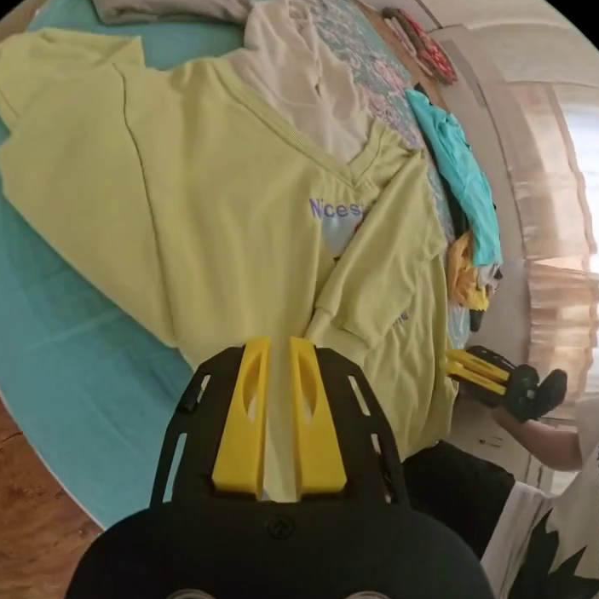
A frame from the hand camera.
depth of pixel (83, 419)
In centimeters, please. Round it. 11 cm
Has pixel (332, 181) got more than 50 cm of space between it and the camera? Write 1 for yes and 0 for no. 0
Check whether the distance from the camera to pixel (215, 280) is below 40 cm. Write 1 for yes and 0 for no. 1
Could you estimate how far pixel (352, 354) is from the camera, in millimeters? 255 mm
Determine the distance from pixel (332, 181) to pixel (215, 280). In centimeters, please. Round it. 20 cm
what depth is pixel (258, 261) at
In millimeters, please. 207 mm
